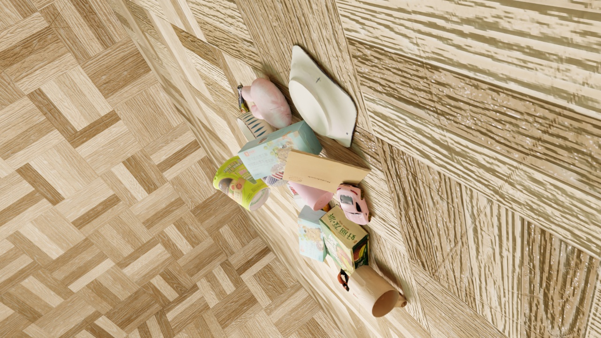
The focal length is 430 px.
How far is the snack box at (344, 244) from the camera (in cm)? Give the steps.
Edges: (325, 213), (367, 265)
Real size ≈ 17.1 cm
Size in the image = √((367 - 325)² + (265 - 213)²) = 67 px
Distance from the camera = focal length · real size / size in the image = 430 · 17.1 / 67 = 109.7 cm
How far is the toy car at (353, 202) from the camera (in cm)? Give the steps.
Edges: (344, 183), (362, 225)
Real size ≈ 9.2 cm
Size in the image = √((362 - 344)² + (225 - 183)²) = 46 px
Distance from the camera = focal length · real size / size in the image = 430 · 9.2 / 46 = 86.0 cm
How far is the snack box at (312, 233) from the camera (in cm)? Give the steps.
Edges: (309, 206), (310, 258)
Real size ≈ 14.1 cm
Size in the image = √((310 - 309)² + (258 - 206)²) = 52 px
Distance from the camera = focal length · real size / size in the image = 430 · 14.1 / 52 = 116.6 cm
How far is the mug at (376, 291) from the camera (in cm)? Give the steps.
Edges: (353, 271), (392, 310)
Real size ≈ 13.6 cm
Size in the image = √((392 - 353)² + (310 - 271)²) = 55 px
Distance from the camera = focal length · real size / size in the image = 430 · 13.6 / 55 = 106.3 cm
